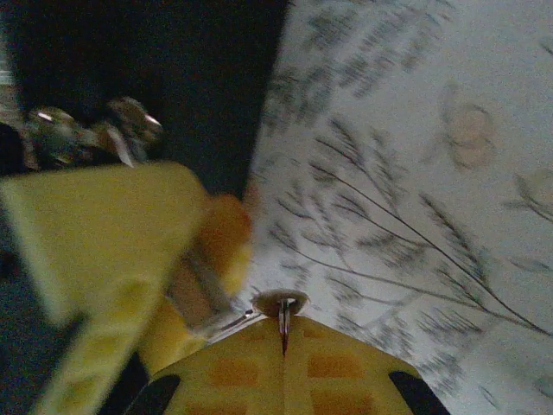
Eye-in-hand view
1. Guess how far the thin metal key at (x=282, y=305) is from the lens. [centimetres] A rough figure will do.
9 cm, roughly.
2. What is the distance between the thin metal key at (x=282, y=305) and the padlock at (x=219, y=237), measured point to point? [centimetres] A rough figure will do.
They're about 3 cm apart.
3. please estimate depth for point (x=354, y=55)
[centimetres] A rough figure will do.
About 10 cm.
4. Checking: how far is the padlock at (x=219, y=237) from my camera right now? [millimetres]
Close to 104 mm.
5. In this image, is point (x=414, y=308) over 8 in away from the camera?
no
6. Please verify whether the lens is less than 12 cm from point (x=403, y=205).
yes
